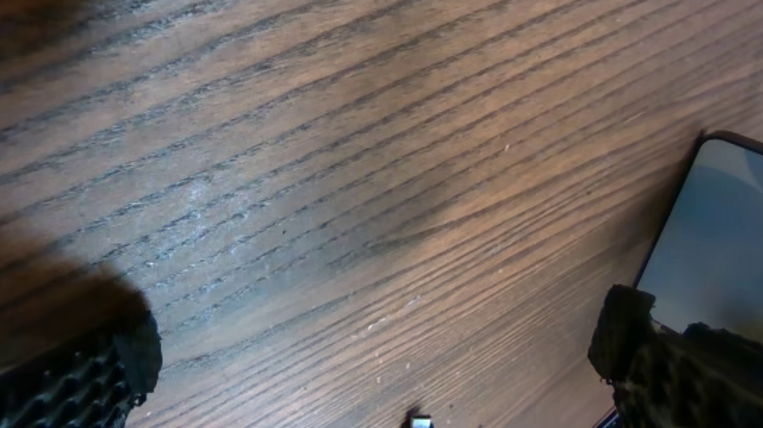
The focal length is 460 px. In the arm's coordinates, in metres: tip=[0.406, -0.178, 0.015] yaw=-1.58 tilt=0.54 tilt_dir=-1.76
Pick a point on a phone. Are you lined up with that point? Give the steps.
Phone: pixel (723, 273)
Where the gripper would land: (301, 263)
Offset right in the image ~ 0.202 m
Offset up in the image ~ -0.072 m
Image right, in the arm's axes = (cos(yaw), sin(yaw)) = (cos(-1.58), sin(-1.58)) = (-0.009, -1.000)
Image up, in the arm's axes = (-sin(yaw), cos(yaw)) = (1.000, -0.009)
Move = offset right * image right + offset up * image up = 0.202 * (-0.009, -1.000) + (-0.072) * (1.000, -0.009) = (-0.074, -0.201) m
Goal = tip + move = (0.406, -0.178) + (-0.074, -0.201) = (0.332, -0.379) m
Distance to move = sqrt((-0.074)**2 + (-0.201)**2) = 0.214 m
Lined up (within 0.02 m)? 0.214 >= 0.02, so no
